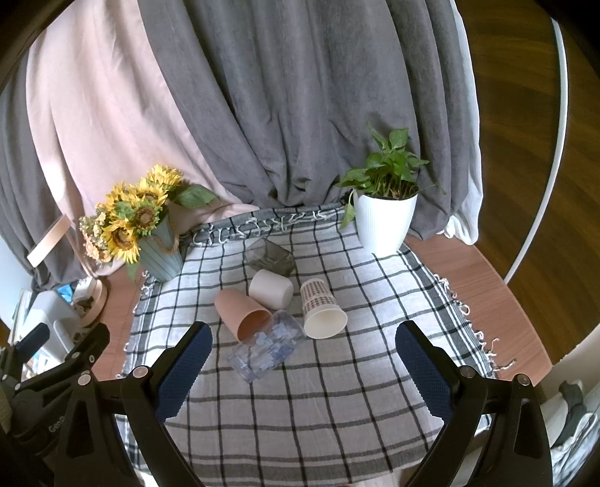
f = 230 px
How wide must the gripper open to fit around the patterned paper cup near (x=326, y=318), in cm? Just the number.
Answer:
6.0
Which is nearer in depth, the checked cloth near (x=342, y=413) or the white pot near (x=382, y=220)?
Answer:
checked cloth
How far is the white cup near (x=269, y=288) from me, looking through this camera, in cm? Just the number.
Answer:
41.1
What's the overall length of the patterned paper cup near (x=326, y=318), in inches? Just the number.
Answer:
4.1
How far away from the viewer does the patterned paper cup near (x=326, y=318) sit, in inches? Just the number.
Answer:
14.1
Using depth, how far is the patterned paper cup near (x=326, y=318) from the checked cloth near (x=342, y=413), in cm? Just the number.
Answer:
15.6
